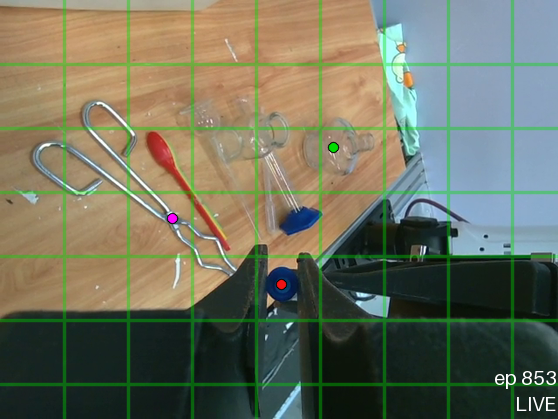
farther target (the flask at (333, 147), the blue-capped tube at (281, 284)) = the flask
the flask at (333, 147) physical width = 0.083 m
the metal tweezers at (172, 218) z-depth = 0.326 m
